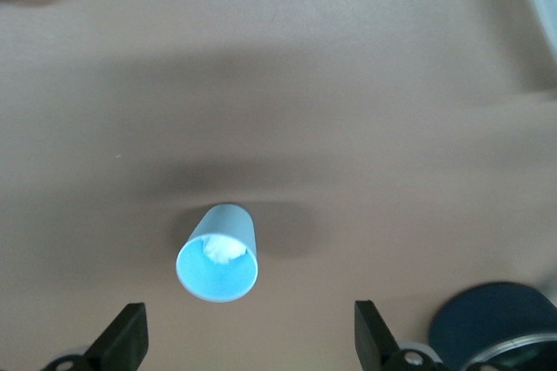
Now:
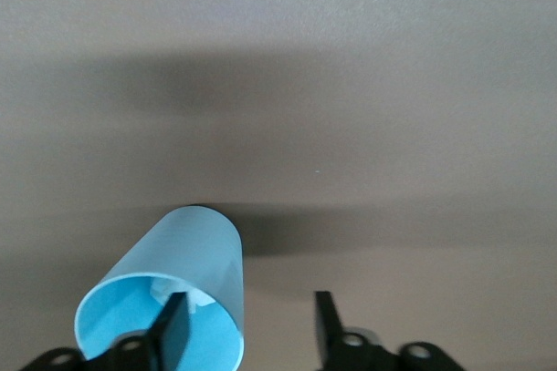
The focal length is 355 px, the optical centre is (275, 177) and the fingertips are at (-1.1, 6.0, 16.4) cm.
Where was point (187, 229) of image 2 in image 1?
[225, 215]
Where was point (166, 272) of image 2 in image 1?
[224, 233]
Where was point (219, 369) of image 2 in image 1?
[245, 283]
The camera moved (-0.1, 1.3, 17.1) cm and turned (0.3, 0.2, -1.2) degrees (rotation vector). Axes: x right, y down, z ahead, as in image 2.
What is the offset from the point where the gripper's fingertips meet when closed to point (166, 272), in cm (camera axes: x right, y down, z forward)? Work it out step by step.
Match in image 1: (224, 233)
Lens distortion: small
Without the rotation = (224, 233) rotated by (-0.3, -0.2, 1.2) degrees = (222, 234)
Disparity in x = 222 - 166 = 56 px
Pixels from centre = 222 - 275 = -53 px
Depth = (focal length · move right - pixels from centre · move ahead) / disparity = (355 · (-0.1) - (-53) · 17.1) / 56 = (-35.5 - (-906.3)) / 56 = 870.8 / 56 = 15.5 cm
Right of the camera = (x - centre x) · depth / focal length = (166 - 275) · 15.5 / 355 = -4.8 cm
Down from the camera = (y - centre y) · depth / focal length = (272 - 177) · 15.5 / 355 = 4.1 cm
Offset = (right, down, depth) - fingertips = (-4.8, 4.1, 15.5) - (-1.1, 6.0, 16.4) = (-3.7, -1.9, -0.9) cm
Between the fingers? no
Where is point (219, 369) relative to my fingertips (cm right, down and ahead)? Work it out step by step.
Match in image 1: (245, 283)
Lens distortion: small
Without the rotation = (245, 283) rotated by (-0.3, -0.2, 1.2) degrees = (241, 284)
Disparity in y = 284 - 369 = -85 px
Pixels from centre = 284 - 177 = 107 px
Depth = (focal length · move down - pixels from centre · move ahead) / disparity = (355 · 1.3 - 107 · 17.1) / (-85) = (461.5 - 1829.7) / (-85) = -1368.2 / (-85) = 16.1 cm
Right of the camera = (x - centre x) · depth / focal length = (219 - 275) · 16.1 / 355 = -2.5 cm
Down from the camera = (y - centre y) · depth / focal length = (369 - 177) · 16.1 / 355 = 8.7 cm
Offset = (right, down, depth) - fingertips = (-2.5, 8.7, 16.1) - (-1.1, 6.0, 16.4) = (-1.4, 2.7, -0.3) cm
Between the fingers? no
